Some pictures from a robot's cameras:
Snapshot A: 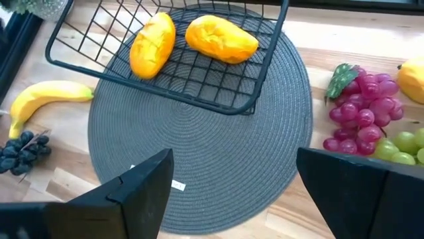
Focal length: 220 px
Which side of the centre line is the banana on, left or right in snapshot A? Left
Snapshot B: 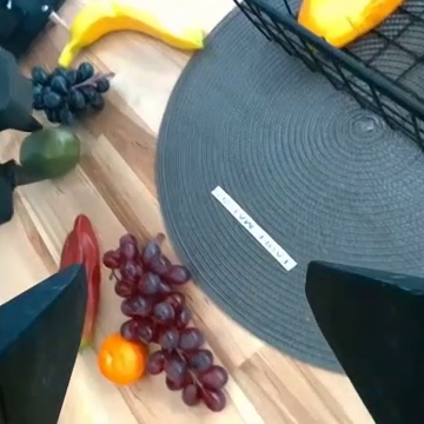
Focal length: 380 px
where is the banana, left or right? Left
